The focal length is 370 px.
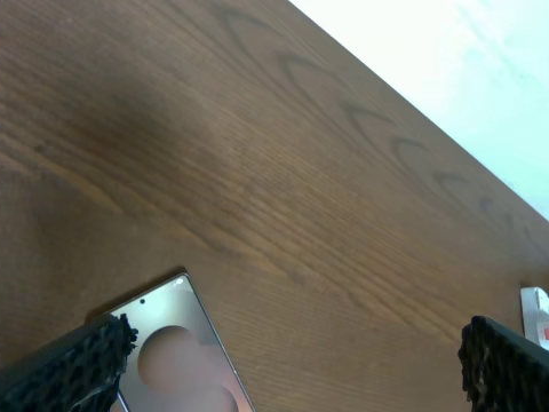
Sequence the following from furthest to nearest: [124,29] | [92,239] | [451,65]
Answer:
1. [451,65]
2. [124,29]
3. [92,239]

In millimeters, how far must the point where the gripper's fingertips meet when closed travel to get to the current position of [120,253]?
221

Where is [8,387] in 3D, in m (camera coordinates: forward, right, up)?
(0.065, -0.044, -0.030)

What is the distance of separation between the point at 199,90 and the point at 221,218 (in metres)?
0.127

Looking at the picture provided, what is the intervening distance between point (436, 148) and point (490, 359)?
56.8 cm

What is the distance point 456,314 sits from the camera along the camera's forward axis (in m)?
0.501

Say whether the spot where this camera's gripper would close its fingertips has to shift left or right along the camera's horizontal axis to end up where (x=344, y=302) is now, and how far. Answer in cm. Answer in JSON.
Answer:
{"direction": "right", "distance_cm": 7.0}

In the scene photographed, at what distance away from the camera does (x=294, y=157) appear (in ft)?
1.343

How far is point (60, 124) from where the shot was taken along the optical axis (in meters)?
0.284

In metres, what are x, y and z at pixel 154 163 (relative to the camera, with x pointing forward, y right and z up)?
(0.317, -0.099, 0.036)

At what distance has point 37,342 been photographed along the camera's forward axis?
0.786 feet

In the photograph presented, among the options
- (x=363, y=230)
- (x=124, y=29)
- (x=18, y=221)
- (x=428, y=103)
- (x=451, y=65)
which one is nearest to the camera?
(x=18, y=221)

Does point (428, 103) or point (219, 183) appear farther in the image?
point (428, 103)

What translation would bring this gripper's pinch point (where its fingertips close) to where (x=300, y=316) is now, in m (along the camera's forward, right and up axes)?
(0.260, 0.020, -0.072)

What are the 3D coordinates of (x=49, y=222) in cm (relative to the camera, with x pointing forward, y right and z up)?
(26.2, -15.3, -1.1)

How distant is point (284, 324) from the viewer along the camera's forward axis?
1.124 feet

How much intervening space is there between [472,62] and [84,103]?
19.25 inches

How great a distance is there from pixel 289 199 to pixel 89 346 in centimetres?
30.9

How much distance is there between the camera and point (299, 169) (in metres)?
0.408

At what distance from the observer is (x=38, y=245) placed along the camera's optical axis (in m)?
0.255

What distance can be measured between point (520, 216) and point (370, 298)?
0.504m

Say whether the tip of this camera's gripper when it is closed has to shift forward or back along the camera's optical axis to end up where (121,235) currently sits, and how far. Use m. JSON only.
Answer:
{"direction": "forward", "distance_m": 0.191}

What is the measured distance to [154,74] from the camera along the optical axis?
34.1cm

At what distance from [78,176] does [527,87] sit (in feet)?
1.925

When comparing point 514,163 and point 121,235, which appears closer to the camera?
point 121,235

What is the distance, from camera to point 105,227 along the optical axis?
11.08 inches

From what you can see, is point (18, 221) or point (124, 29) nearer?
point (18, 221)
